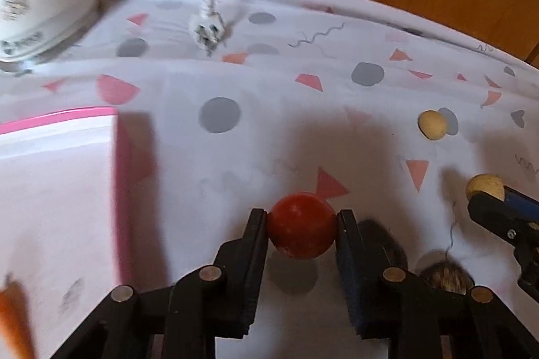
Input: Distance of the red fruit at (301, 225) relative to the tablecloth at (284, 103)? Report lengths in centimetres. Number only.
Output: 13.3
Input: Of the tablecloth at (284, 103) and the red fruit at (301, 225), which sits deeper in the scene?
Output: tablecloth
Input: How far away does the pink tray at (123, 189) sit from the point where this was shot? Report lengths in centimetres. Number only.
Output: 14.9
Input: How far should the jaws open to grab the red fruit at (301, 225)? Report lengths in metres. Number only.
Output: 0.027
